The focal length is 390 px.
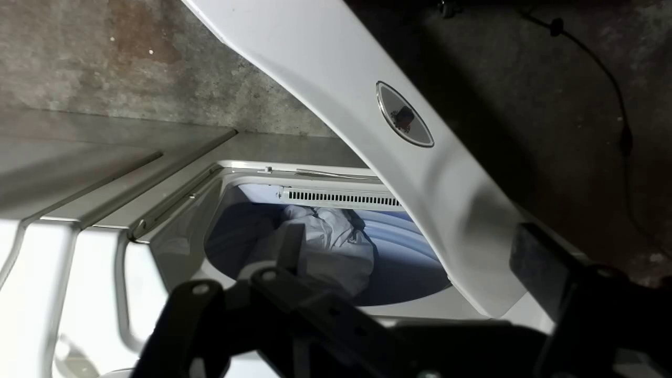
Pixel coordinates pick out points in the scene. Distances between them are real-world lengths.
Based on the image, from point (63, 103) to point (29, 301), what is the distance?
1.11 meters

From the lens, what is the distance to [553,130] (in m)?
1.39

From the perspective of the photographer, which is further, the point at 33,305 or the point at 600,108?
the point at 600,108

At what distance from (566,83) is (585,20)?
0.20 m

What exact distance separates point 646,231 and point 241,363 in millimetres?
1674

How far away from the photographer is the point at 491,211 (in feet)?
1.52

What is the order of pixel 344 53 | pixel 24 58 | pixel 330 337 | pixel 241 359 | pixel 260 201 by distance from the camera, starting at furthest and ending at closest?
pixel 24 58
pixel 260 201
pixel 241 359
pixel 344 53
pixel 330 337

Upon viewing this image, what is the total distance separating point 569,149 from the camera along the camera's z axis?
1.41 metres

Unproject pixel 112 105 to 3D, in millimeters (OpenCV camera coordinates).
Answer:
(-776, -297, 1323)

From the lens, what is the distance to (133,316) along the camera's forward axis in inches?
19.20

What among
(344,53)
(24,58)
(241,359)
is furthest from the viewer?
(24,58)

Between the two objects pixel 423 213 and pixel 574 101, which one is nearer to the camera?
pixel 423 213

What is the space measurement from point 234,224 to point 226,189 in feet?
0.26

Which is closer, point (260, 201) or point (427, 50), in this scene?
point (260, 201)

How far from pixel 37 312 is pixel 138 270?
0.391ft

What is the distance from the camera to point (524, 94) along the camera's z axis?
4.423 ft

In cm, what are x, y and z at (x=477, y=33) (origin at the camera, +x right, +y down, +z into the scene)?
(46.3, -52.8, 128.7)

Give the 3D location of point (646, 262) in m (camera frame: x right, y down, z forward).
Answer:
(1.230, 0.284, 1.543)

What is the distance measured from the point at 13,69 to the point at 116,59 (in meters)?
0.35

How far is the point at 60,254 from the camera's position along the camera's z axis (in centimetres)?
48.6

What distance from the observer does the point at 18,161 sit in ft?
2.48

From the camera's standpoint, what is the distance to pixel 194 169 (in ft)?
2.70

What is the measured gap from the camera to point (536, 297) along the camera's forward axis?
0.14m
